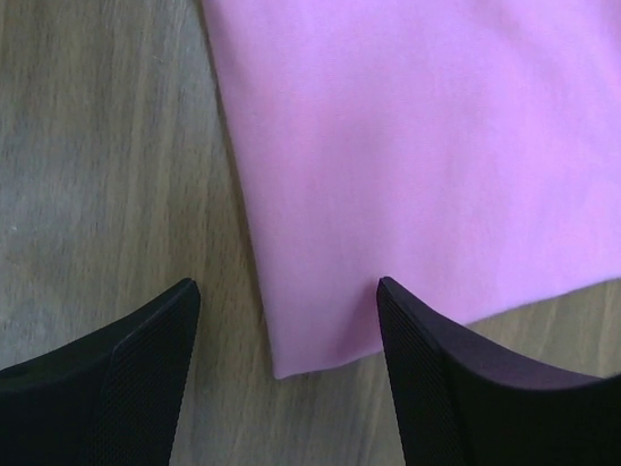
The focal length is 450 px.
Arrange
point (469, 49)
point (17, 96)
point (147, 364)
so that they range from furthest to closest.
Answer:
point (469, 49), point (17, 96), point (147, 364)

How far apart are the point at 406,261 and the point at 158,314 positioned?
0.313 feet

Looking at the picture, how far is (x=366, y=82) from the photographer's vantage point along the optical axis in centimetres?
15.7

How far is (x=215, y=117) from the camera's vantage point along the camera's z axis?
0.15 metres

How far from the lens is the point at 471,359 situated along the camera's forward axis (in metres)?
0.08

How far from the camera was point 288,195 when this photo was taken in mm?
156

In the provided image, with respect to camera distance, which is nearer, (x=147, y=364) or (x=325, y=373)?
(x=147, y=364)

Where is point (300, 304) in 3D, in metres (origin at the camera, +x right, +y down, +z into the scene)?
(-0.004, 0.026, 0.164)

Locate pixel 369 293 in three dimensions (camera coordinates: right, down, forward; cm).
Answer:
(2.2, 2.3, 16.9)

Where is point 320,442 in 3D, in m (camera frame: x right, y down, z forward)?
(0.004, 0.082, 0.174)

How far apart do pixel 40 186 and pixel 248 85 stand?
2.92 inches

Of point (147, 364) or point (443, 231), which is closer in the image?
point (147, 364)

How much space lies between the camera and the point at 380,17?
155 mm

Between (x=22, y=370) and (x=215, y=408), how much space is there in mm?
97

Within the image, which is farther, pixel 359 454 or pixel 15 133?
pixel 359 454

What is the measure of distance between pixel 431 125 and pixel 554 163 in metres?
0.06

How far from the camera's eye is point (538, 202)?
179mm

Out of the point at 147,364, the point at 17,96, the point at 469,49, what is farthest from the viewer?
the point at 469,49

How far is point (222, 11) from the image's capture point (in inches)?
5.63

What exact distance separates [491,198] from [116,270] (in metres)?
0.14

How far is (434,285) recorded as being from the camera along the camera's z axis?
0.572 ft

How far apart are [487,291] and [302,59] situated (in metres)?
0.11

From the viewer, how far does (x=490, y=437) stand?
62 millimetres
